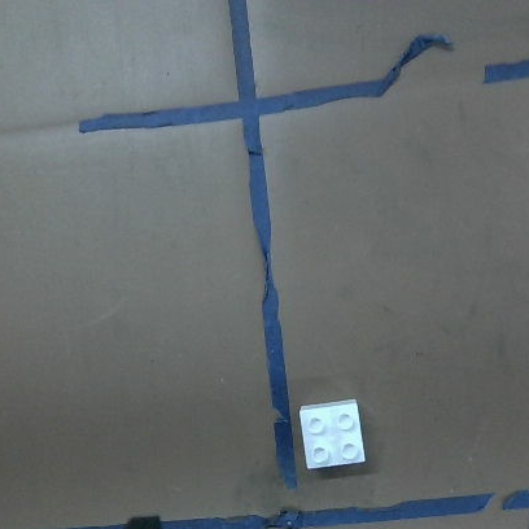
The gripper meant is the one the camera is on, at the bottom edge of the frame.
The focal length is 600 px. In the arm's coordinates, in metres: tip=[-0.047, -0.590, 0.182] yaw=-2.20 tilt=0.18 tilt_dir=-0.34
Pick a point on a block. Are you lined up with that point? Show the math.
Block: at (331, 427)
Spot straight below the gripper: (338, 437)
Gap right in the picture ~ -0.004 m
Gap up in the picture ~ 0.006 m
Picture right, in the arm's axes = (cos(yaw), sin(yaw)) = (cos(-2.20), sin(-2.20)) = (-0.589, -0.808)
Picture up, in the arm's axes = (-sin(yaw), cos(yaw)) = (0.808, -0.589)
Move = gap right * picture right + gap up * picture up = -0.004 * (-0.589, -0.808) + 0.006 * (0.808, -0.589) = (0.007, 0.000) m
Target = tip + move = (-0.047, -0.590) + (0.007, 0.000) = (-0.040, -0.590) m
Distance to move = sqrt(0.007**2 + 0.000**2) = 0.007 m
Lined up (within 0.02 m)? 0.007 < 0.02, so yes
